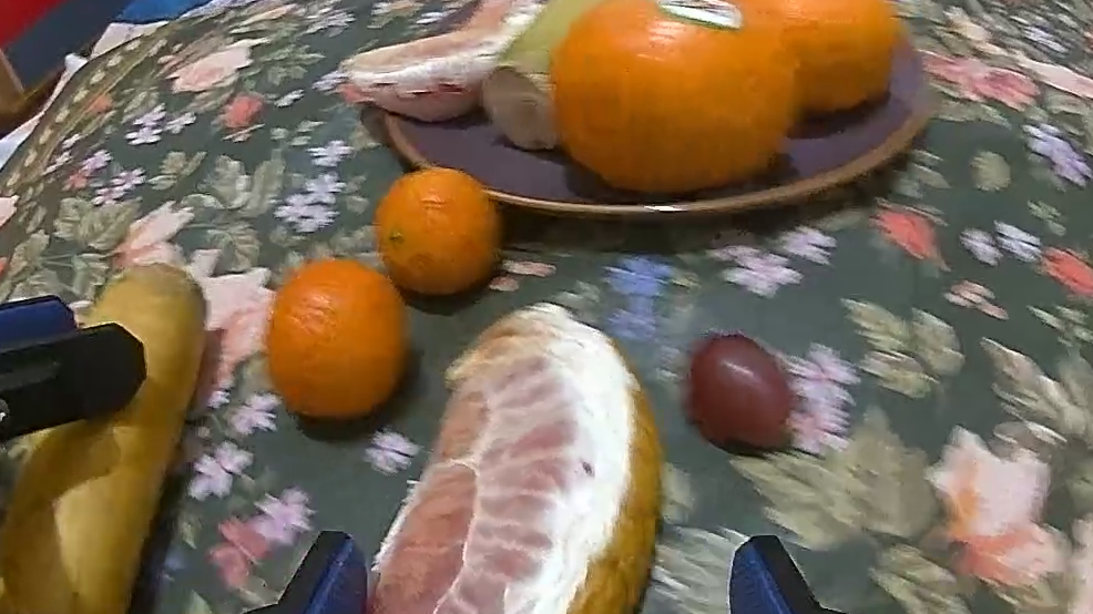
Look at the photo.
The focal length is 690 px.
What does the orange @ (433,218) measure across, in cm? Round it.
3
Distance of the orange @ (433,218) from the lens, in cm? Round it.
17
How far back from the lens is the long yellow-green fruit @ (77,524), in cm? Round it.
11
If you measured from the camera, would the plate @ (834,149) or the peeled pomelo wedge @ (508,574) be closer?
peeled pomelo wedge
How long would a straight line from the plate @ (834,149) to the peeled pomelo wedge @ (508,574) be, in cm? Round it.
15
